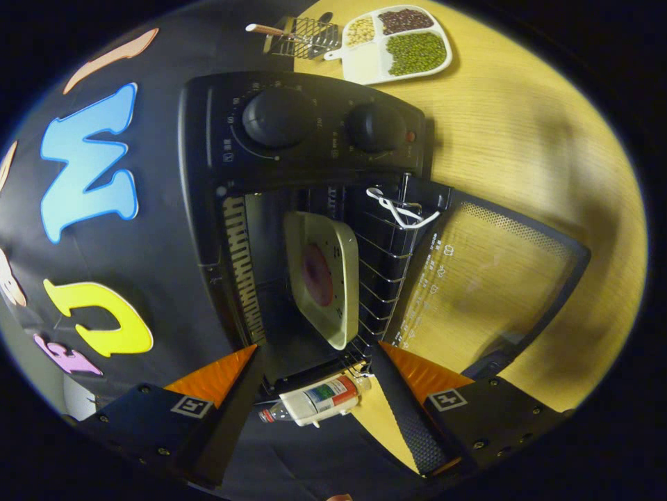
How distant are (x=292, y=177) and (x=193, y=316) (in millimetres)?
540

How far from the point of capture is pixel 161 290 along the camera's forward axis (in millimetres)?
396

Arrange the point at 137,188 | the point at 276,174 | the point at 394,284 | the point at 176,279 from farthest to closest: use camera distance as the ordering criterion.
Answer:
the point at 176,279 > the point at 137,188 > the point at 394,284 > the point at 276,174

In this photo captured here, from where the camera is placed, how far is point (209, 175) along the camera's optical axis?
0.291 feet

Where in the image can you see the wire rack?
(379, 271)

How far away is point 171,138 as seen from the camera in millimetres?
272

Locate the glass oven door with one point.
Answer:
(491, 278)

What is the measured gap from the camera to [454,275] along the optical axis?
0.538ft

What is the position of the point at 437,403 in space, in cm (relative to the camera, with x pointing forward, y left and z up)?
(6.1, -4.4, -6.8)

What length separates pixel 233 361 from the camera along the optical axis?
0.361 ft

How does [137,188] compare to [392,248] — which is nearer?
[392,248]

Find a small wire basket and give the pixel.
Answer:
(303, 38)

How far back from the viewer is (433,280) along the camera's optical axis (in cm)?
18.2

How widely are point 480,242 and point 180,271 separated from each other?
53.3 centimetres

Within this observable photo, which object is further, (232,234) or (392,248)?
(392,248)

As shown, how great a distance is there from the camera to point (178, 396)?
0.057 meters

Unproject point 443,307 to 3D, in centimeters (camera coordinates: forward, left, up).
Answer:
(17.6, -10.0, -5.7)

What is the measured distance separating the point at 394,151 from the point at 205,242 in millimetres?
136

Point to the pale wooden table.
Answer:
(526, 139)

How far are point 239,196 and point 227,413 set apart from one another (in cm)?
11.9

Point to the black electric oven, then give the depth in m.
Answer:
(297, 132), 0.090 m

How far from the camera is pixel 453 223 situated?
6.17 inches
